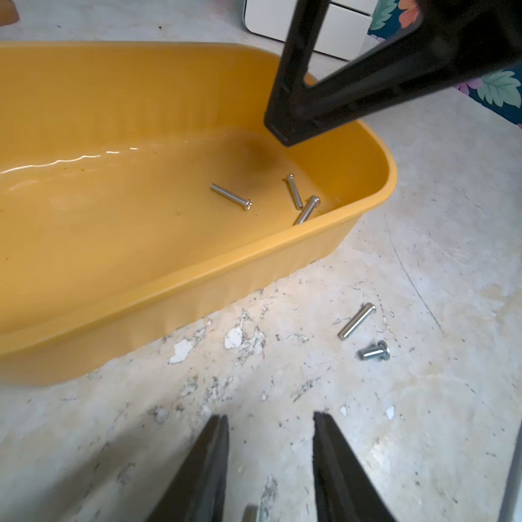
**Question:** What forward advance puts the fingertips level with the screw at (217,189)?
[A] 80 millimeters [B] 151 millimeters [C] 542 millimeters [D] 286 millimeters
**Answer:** B

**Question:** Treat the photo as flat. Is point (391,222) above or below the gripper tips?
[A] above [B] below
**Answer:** A

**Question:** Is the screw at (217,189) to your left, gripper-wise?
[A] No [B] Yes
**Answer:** B

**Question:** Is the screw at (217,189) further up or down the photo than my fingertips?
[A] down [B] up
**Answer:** B

